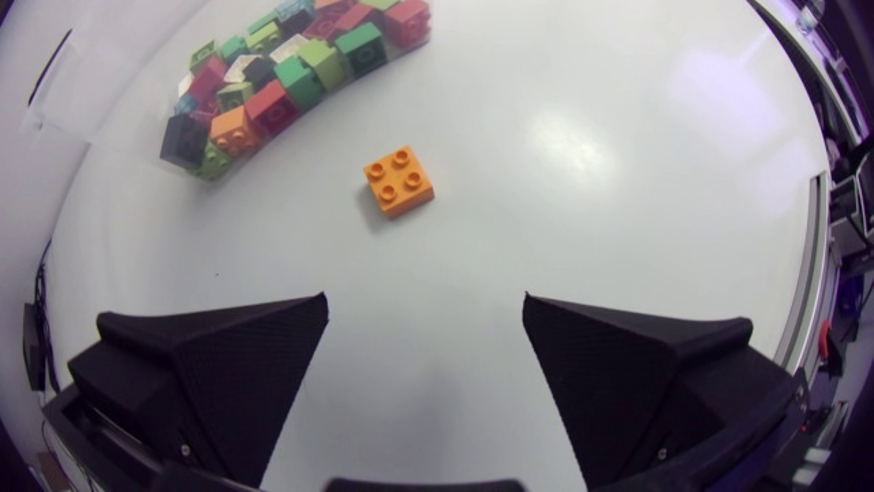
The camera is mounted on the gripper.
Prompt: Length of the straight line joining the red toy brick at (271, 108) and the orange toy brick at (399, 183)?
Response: Approx. 0.113 metres.

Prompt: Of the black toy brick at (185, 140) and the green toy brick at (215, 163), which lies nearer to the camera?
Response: The black toy brick.

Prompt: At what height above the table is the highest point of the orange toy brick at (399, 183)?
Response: Approx. 0.022 metres.

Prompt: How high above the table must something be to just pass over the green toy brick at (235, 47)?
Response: Approx. 0.097 metres.

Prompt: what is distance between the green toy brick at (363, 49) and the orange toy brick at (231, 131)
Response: Approx. 0.111 metres.

